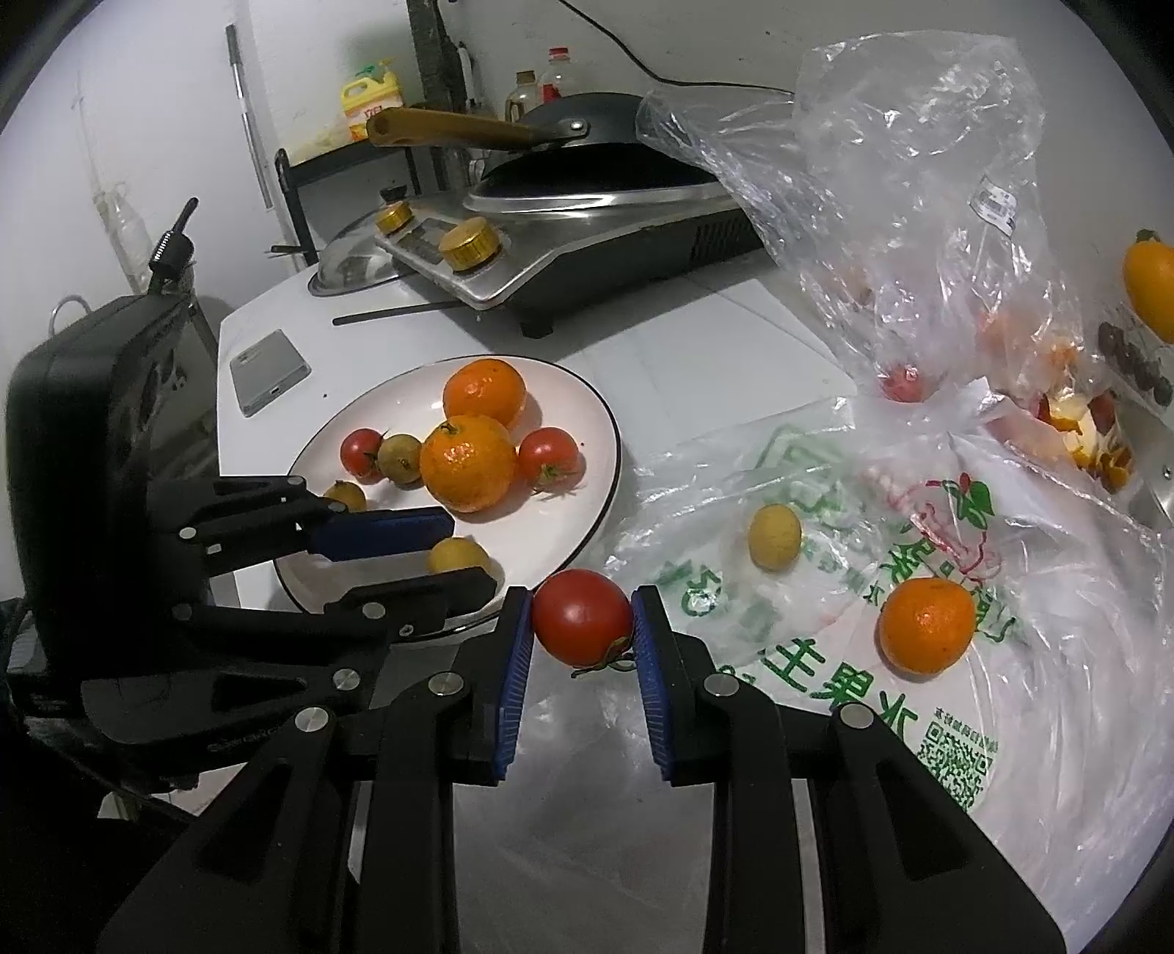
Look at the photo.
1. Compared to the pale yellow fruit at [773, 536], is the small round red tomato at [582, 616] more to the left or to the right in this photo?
left
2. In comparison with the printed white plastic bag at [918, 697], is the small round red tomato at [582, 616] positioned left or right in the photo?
left
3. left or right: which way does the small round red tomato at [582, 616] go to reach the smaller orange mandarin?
right
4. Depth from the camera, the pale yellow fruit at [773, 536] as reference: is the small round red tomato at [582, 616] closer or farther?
closer
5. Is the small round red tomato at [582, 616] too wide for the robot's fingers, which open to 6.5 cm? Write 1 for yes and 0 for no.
0
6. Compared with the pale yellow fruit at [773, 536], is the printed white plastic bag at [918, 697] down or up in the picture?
down
